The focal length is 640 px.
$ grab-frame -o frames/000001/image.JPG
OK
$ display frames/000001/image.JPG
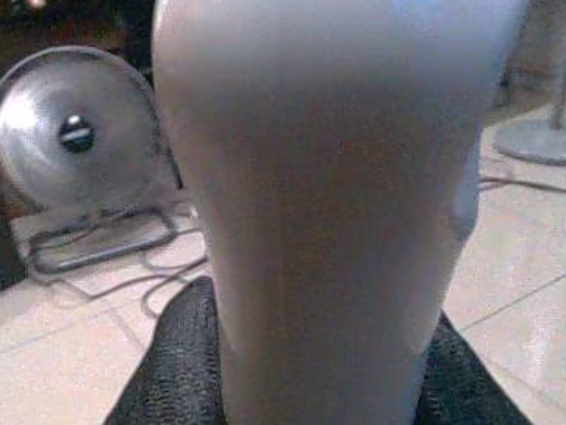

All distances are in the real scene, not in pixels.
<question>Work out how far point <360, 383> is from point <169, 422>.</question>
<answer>0.019 meters</answer>
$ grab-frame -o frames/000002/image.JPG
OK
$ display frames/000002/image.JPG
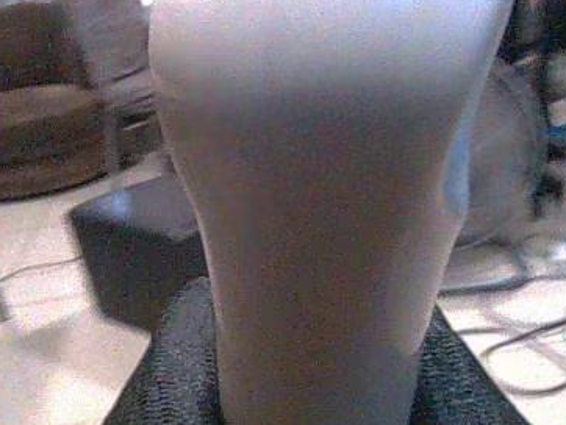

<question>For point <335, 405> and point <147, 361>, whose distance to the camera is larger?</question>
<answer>Point <147, 361></answer>
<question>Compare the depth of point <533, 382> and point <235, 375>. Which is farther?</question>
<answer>Point <533, 382></answer>
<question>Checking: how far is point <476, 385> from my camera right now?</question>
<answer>0.068 meters</answer>
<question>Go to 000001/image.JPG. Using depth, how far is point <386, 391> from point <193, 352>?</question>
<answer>0.021 meters</answer>
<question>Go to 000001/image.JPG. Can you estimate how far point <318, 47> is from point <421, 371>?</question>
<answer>0.031 meters</answer>
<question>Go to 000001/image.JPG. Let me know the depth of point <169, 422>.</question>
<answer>0.059 meters</answer>
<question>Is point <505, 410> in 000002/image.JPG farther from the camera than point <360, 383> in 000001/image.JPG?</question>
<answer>Yes</answer>
